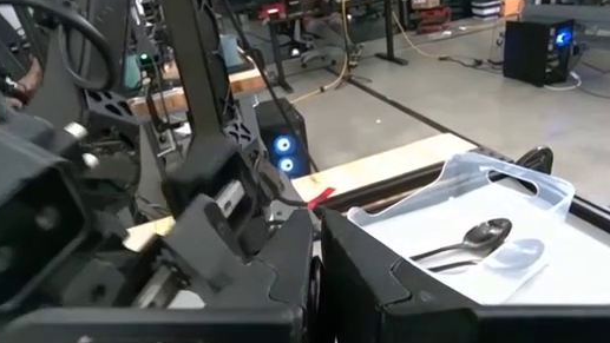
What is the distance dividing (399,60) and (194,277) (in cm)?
470.6

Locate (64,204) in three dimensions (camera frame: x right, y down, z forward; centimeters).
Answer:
(-9.0, 1.2, 13.8)

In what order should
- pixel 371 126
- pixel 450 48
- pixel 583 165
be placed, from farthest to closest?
pixel 450 48 → pixel 371 126 → pixel 583 165

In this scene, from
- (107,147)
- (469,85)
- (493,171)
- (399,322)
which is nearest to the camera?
(399,322)

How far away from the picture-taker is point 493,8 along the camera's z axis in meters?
5.146

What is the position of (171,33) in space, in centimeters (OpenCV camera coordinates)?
(-12.8, -13.2, 35.7)

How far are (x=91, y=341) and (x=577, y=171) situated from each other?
8.094 feet

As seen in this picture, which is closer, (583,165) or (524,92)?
(583,165)

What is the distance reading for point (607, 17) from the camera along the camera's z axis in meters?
2.800

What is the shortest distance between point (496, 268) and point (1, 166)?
42.0cm

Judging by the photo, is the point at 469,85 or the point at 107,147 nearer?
the point at 107,147

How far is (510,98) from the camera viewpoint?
3021mm

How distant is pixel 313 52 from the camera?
469.5cm

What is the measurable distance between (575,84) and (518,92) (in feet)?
1.385

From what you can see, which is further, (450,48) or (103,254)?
(450,48)

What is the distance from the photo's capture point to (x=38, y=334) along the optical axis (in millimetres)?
34

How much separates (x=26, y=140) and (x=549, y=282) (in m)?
0.443

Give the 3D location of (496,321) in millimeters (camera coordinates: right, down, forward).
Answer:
(18, 14, 37)

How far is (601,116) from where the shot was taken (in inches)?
99.54

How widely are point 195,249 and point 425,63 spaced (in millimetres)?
4537

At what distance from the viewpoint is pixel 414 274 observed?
0.235ft

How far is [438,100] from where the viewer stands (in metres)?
3.234

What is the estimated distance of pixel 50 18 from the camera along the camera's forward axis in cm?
22.5
